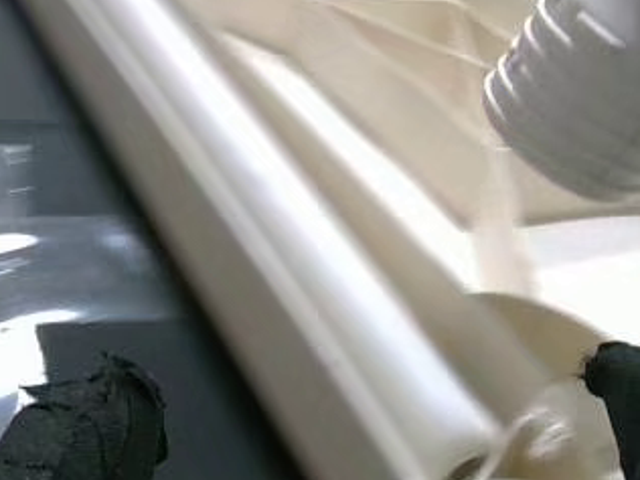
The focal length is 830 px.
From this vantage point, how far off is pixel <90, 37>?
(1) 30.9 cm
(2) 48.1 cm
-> 1
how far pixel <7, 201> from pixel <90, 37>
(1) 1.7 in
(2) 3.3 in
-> 2
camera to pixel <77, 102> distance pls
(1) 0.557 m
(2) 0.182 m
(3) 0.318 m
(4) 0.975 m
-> 3
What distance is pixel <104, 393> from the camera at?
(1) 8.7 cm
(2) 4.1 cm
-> 1
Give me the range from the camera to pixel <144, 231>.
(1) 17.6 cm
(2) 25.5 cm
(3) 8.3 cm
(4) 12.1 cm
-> 2
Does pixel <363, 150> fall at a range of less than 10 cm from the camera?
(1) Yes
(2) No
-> 2
